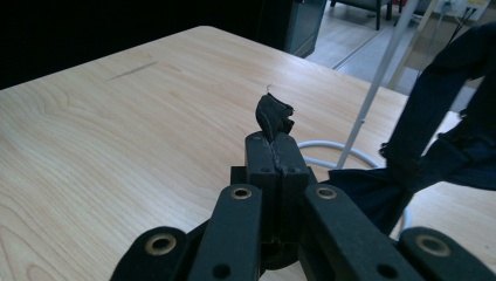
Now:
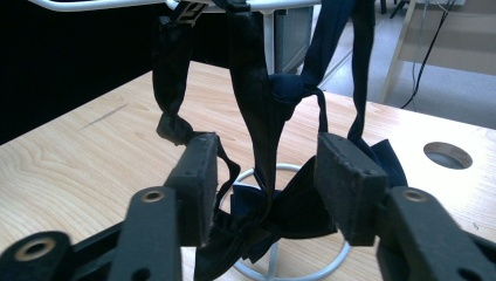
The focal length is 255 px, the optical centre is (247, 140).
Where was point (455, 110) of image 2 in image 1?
hidden
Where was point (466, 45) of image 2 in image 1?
hidden
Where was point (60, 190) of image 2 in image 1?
[93, 139]
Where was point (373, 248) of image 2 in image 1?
hidden
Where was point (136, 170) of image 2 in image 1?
[176, 129]
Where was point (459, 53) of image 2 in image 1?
hidden
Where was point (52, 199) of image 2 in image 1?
[86, 147]
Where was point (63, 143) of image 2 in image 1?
[90, 92]
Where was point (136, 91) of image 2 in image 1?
[164, 51]
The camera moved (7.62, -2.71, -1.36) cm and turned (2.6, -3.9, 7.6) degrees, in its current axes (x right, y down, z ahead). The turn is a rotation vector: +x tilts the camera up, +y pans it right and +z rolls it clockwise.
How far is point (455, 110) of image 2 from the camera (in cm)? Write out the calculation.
Same point in image 1: hidden, so can't triangulate
Estimated depth: about 144.9 cm
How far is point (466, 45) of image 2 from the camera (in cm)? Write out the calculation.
Same point in image 1: hidden, so can't triangulate
Estimated depth: about 107.5 cm
